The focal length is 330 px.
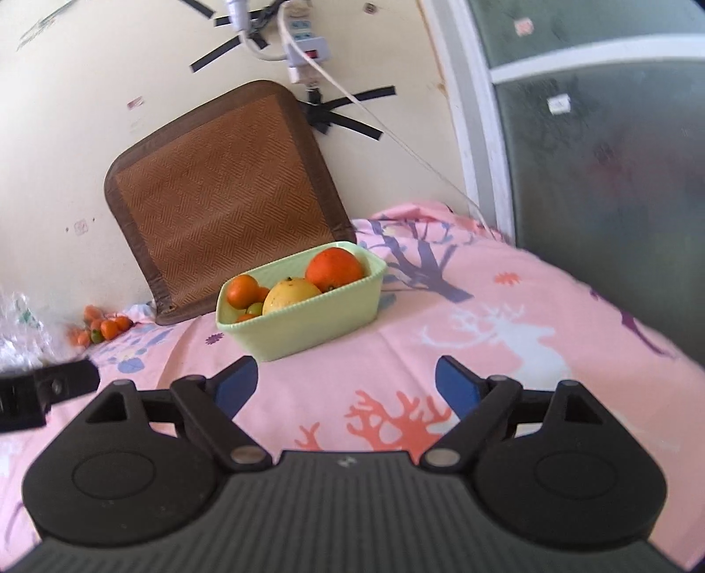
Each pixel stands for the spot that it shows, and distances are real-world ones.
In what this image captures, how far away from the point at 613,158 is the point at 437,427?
1.111 ft

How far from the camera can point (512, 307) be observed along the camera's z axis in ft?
0.90

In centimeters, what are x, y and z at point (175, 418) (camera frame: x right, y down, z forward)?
(-5.0, 3.9, 8.0)

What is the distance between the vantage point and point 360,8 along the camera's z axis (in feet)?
1.43

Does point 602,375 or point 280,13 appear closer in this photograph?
point 602,375

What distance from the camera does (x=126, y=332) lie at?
508 mm

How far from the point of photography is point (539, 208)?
0.43 meters

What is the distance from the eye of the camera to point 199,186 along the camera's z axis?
498 mm

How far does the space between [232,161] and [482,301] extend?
1.422 feet

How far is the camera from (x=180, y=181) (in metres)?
0.49

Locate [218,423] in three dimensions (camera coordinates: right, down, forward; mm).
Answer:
(-30, 32, 67)

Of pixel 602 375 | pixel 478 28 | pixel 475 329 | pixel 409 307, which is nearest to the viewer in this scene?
pixel 602 375

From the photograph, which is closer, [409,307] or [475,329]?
[475,329]

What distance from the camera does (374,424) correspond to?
203mm

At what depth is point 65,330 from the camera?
1.572 feet

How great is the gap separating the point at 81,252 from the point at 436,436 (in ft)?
2.25

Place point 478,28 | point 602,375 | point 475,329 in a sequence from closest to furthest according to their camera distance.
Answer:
point 602,375
point 475,329
point 478,28

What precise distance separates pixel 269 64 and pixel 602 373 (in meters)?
0.61

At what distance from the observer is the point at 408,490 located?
48 mm

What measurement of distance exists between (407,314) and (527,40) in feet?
1.28

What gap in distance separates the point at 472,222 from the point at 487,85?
0.792 ft

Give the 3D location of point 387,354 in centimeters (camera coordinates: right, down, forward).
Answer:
(3.4, 5.7, 26.7)
